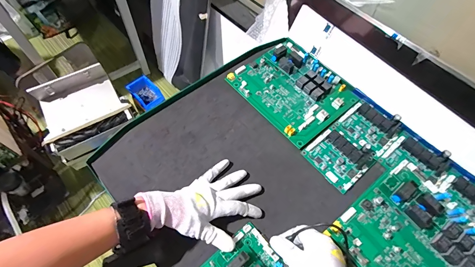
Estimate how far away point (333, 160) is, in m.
0.457
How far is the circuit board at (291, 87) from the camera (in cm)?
53.0
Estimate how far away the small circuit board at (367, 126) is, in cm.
49.3
